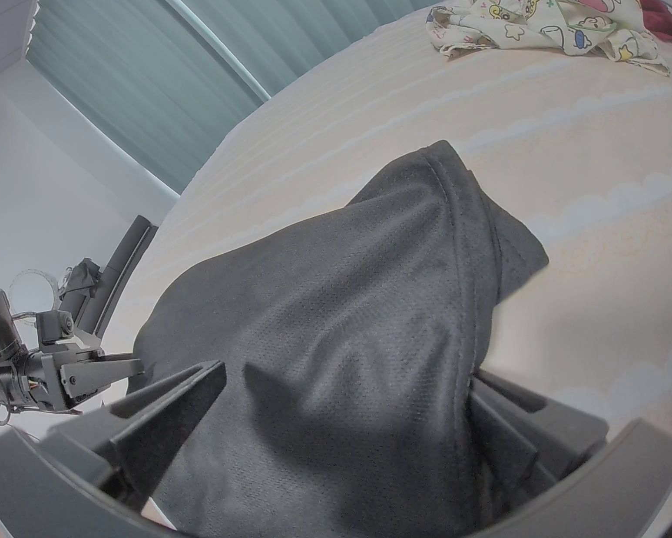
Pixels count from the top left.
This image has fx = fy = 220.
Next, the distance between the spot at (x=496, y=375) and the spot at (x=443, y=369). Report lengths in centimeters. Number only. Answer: 2.2
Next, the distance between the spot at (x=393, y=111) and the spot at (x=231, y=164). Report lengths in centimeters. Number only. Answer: 46.7
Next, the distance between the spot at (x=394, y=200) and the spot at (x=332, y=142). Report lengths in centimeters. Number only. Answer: 14.5
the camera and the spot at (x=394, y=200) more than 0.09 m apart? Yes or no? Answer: Yes.
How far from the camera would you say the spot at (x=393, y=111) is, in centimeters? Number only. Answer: 19.8
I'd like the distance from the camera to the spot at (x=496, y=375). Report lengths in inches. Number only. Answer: 2.9
